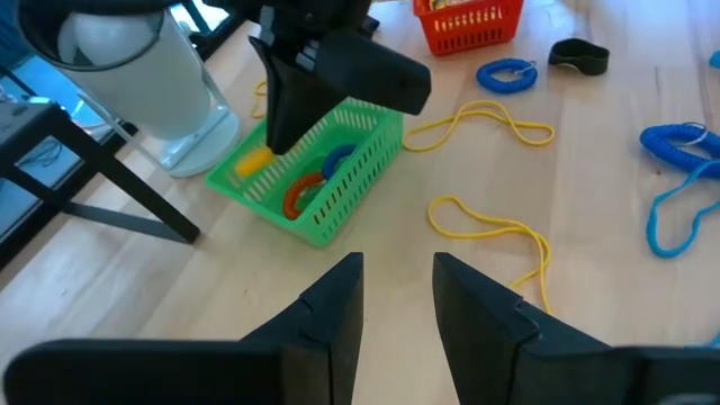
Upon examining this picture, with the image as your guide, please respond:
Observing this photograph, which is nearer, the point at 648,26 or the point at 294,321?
the point at 294,321

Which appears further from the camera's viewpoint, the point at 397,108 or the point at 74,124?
the point at 74,124

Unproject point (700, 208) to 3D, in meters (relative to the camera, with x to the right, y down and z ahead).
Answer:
(0.215, 0.002, 0.230)

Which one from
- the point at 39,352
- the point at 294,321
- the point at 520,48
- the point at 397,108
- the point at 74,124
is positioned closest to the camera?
the point at 39,352

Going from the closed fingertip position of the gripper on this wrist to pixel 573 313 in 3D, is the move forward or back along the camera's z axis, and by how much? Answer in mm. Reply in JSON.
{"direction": "forward", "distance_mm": 104}

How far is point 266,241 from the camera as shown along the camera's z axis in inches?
12.38

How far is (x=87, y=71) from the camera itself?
0.893 ft

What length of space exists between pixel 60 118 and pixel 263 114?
23.2 cm

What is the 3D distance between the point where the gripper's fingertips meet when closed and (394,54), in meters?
0.119

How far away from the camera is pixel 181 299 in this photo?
11.80 inches

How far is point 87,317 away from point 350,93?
313 mm

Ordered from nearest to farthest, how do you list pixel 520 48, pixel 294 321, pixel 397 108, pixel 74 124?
pixel 294 321 → pixel 397 108 → pixel 74 124 → pixel 520 48

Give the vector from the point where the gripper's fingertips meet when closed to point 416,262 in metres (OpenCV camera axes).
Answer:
(0.028, 0.022, 0.153)

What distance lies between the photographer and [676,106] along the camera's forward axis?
0.931ft

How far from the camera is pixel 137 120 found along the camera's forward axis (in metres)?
0.353

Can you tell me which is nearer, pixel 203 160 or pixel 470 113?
pixel 470 113

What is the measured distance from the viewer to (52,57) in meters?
0.286

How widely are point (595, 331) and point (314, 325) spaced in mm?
206

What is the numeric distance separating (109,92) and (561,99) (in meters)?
0.388

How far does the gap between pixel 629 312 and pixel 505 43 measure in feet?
1.005

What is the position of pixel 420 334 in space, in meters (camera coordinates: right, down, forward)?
(0.036, 0.082, 0.230)

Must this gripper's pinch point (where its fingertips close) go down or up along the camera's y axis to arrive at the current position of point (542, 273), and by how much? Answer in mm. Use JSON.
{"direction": "down", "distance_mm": 24}

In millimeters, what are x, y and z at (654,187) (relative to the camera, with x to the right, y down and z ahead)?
(200, -13, 247)

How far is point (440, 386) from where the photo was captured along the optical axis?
209 mm

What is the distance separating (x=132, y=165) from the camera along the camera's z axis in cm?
45.1

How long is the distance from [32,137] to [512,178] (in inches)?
12.73

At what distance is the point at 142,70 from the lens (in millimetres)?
292
